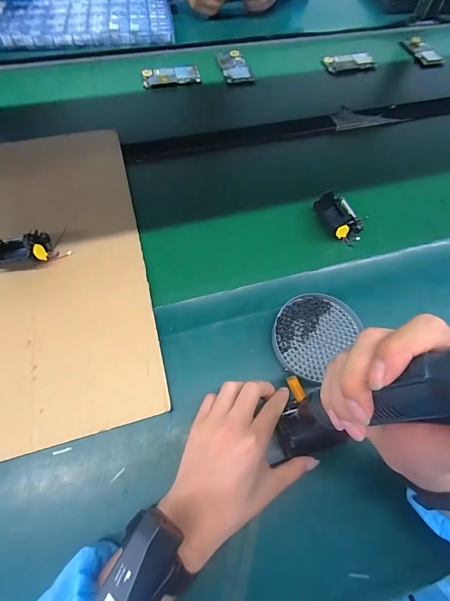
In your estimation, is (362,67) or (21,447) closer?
(21,447)

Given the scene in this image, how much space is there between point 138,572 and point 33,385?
9.11 inches

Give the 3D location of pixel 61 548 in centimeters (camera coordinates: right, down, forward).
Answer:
(-16.4, 24.9, 29.8)

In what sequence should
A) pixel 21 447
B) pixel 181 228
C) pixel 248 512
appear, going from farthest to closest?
pixel 181 228
pixel 21 447
pixel 248 512

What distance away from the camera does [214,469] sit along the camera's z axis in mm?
271

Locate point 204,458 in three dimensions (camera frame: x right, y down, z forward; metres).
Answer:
(-0.019, 0.149, 0.281)

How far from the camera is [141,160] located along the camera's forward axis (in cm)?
51.9

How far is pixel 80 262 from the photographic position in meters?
0.427

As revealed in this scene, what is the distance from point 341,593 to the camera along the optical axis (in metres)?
0.290

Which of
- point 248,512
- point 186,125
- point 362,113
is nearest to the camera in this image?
point 248,512

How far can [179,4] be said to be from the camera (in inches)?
32.33

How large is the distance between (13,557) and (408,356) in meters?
0.406

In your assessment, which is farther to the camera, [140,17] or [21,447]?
[140,17]

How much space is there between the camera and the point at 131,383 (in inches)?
13.70

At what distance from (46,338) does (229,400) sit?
24.6cm

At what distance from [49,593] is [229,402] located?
220mm

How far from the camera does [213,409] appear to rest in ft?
1.011

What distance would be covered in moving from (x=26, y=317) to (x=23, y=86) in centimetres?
52.9

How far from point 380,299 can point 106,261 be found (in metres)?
0.398

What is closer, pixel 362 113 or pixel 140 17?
pixel 362 113

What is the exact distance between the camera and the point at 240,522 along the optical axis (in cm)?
26.1

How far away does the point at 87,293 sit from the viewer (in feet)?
1.328

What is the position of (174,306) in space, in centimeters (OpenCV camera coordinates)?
(-6.7, 0.8, 39.8)
